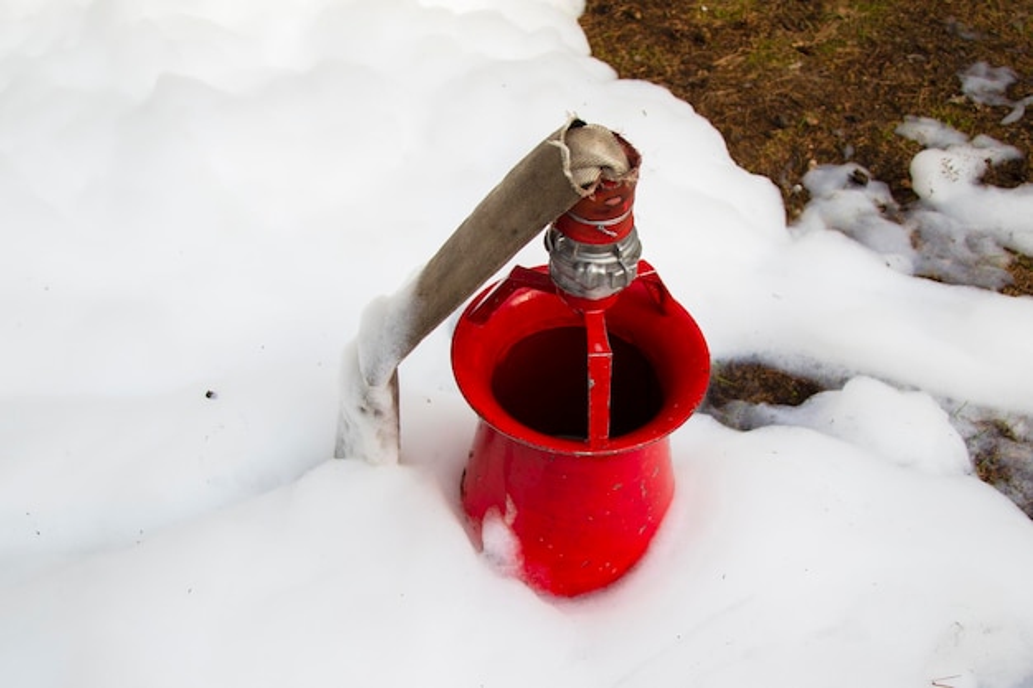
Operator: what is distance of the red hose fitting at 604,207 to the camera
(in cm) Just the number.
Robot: 137.6
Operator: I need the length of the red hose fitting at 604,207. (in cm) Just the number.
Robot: 9.7
